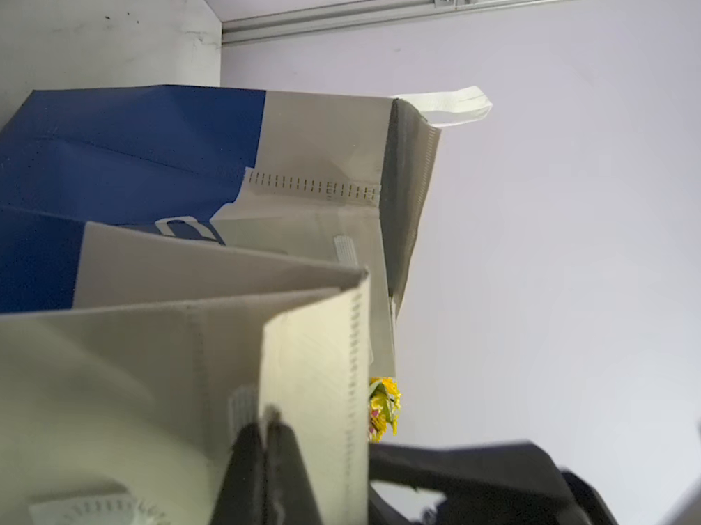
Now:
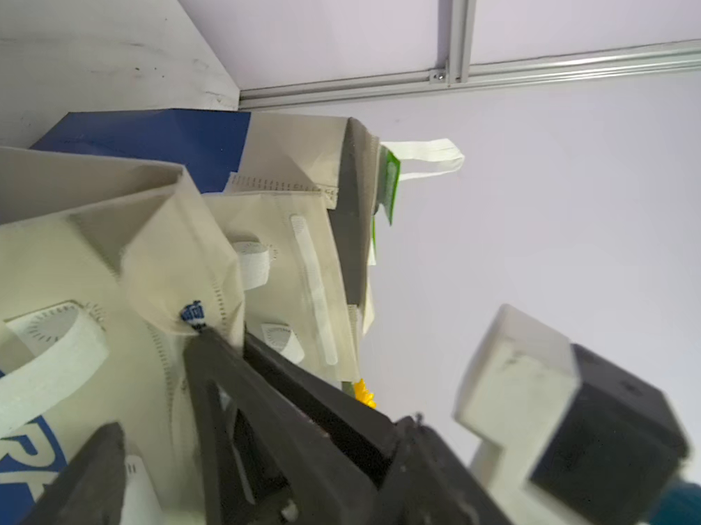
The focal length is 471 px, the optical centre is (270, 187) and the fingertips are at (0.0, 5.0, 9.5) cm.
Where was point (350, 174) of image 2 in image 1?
[393, 164]
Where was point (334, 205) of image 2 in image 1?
[378, 206]
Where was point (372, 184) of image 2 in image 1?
[421, 175]
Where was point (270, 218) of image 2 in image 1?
[308, 239]
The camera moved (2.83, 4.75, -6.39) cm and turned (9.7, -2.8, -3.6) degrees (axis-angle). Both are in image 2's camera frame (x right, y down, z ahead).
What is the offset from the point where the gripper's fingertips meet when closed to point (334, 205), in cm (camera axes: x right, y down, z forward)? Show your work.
In image 1: (378, 206)
Lens distortion: small
Corrected for the turn = (378, 206) rotated by (-9.7, 2.8, 3.6) degrees = (401, 296)
Shift in y = 296 − 205 = 91 px
Pixels from centre = 296 − 187 = 109 px
Depth = (focal length × move down − pixels from centre × move ahead) ÷ shift = (471 × 4.75 − 109 × (-6.39)) ÷ 91 = (2237.25 − (-696.51)) ÷ 91 = 2933.76 ÷ 91 = 32.2 cm
Right of the camera = (x − centre x) × depth ÷ focal length = (334 − 270) × 32.2 ÷ 471 = 4.4 cm
Down from the camera = (y − centre y) × depth ÷ focal length = (205 − 187) × 32.2 ÷ 471 = 1.2 cm
Offset = (right, down, depth) − fingertips = (4.4, 1.2, 32.2) − (0.0, 5.0, 9.5) = (4.4, -3.8, 22.7) cm
Would closing now pinch that exact spot? no
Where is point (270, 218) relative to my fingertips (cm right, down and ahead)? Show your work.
In image 1: (308, 239)
Lens distortion: small
Corrected for the turn = (308, 239) rotated by (-9.7, 2.8, 3.6) degrees = (327, 326)
Shift in y = 326 − 218 = 108 px
Pixels from centre = 326 − 187 = 139 px
Depth = (focal length × move down − pixels from centre × move ahead) ÷ shift = (471 × 4.75 − 139 × (-6.39)) ÷ 108 = (2237.25 − (-888.21)) ÷ 108 = 3125.46 ÷ 108 = 28.9 cm
Right of the camera = (x − centre x) × depth ÷ focal length = (270 − 270) × 28.9 ÷ 471 = 0.0 cm
Down from the camera = (y − centre y) × depth ÷ focal length = (218 − 187) × 28.9 ÷ 471 = 1.9 cm
Offset = (right, down, depth) − fingertips = (0.0, 1.9, 28.9) − (0.0, 5.0, 9.5) = (0.0, -3.1, 19.4) cm
Would closing now pinch that exact spot? no
